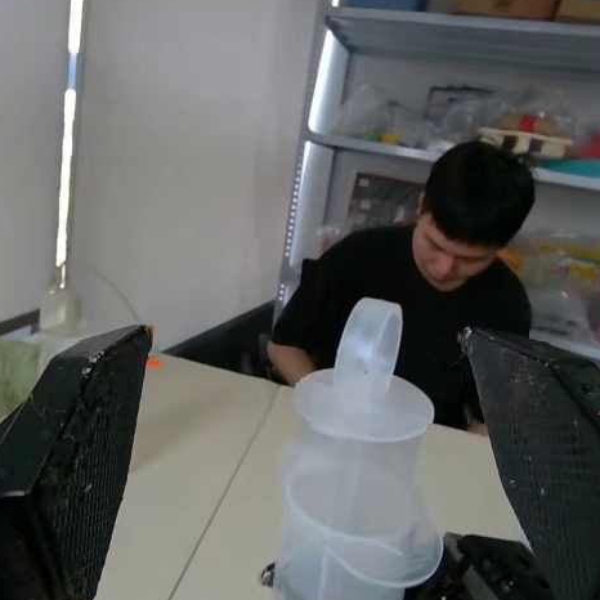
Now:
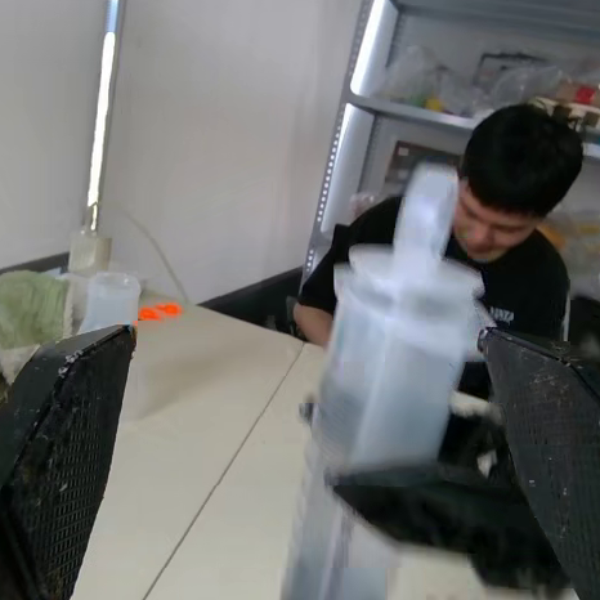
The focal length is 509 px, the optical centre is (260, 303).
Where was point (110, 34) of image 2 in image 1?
[71, 90]
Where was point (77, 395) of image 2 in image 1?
on the gripper
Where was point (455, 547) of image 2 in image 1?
moved
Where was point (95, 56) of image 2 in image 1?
[57, 114]
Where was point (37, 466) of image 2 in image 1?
on the gripper
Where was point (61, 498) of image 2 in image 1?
on the gripper
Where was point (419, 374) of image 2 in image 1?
[370, 462]
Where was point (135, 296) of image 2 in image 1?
hidden
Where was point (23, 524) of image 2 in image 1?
on the gripper
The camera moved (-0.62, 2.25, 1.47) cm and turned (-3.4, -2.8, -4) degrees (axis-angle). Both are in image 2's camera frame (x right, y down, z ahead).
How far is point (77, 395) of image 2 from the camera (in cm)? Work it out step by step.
Same point in image 1: it moves with the camera, so can't triangulate
Depth by eye: about 7.4 cm
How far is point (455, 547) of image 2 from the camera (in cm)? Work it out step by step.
Same point in image 1: it moved, so can't triangulate
Depth by eye: about 14.0 cm
